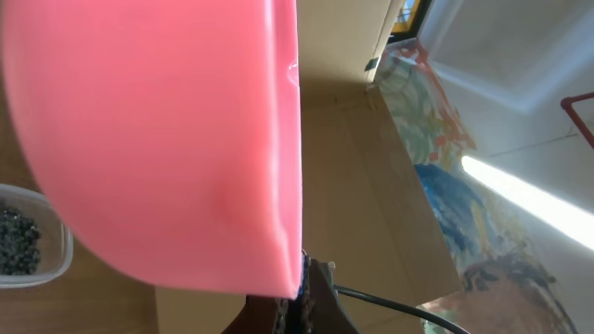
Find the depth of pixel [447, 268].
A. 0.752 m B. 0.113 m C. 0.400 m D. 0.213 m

A

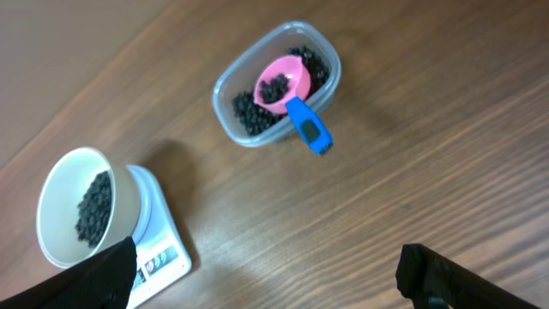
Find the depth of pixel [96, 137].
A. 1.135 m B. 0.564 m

B

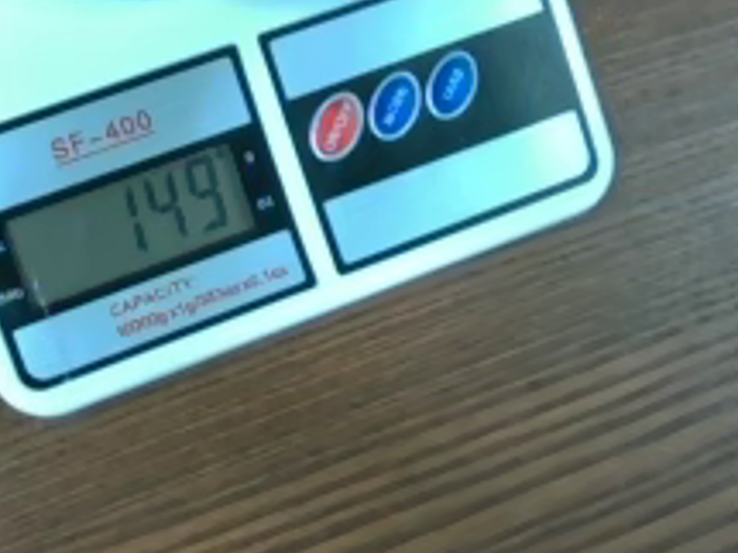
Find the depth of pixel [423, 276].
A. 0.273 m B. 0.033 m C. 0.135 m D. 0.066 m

A

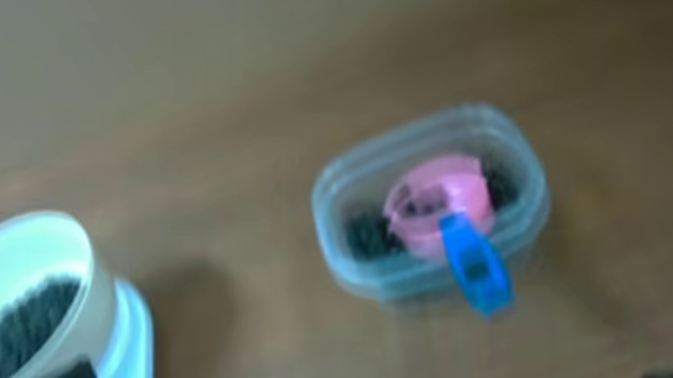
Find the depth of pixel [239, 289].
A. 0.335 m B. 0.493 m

B

